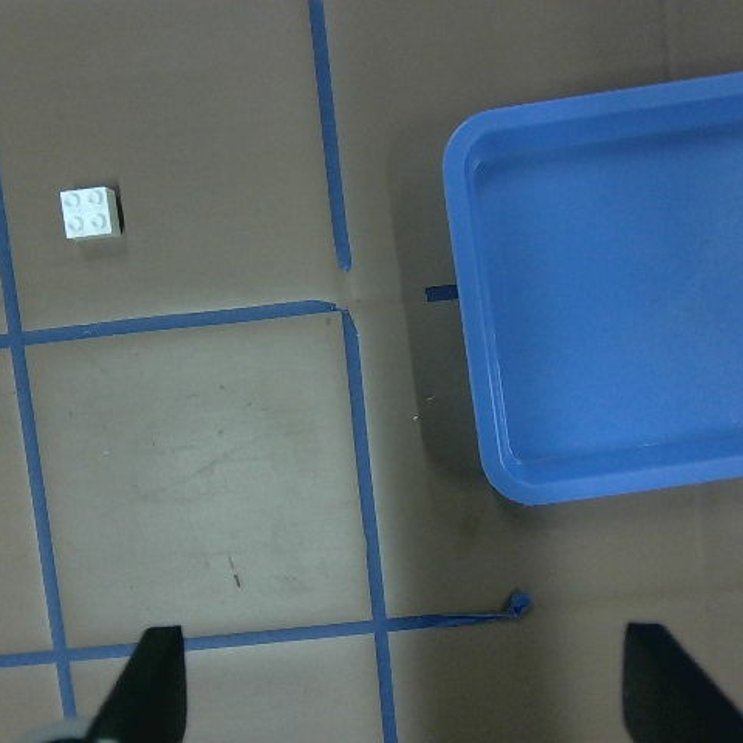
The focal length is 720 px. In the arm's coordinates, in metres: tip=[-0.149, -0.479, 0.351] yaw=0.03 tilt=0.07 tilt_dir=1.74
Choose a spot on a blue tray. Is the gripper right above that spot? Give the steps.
Blue tray: at (649, 232)
Spot straight below the gripper: (378, 430)
Gap right in the image ≈ 0.193 m
Gap up in the image ≈ 0.137 m
Image right, in the arm's axes = (cos(yaw), sin(yaw)) = (cos(0.03), sin(0.03)) = (1.000, 0.030)
Image up, in the arm's axes = (-sin(yaw), cos(yaw)) = (-0.030, 1.000)
Move = gap right × image right + gap up × image up = 0.193 × (1.000, 0.030) + 0.137 × (-0.030, 1.000) = (0.189, 0.143) m
Target = tip + move = (-0.149, -0.479) + (0.189, 0.143) = (0.040, -0.336) m
Length of the move = √(0.189² + 0.143²) = 0.237 m
Lined up (within 0.02 m)? 0.237 ≥ 0.02, so no
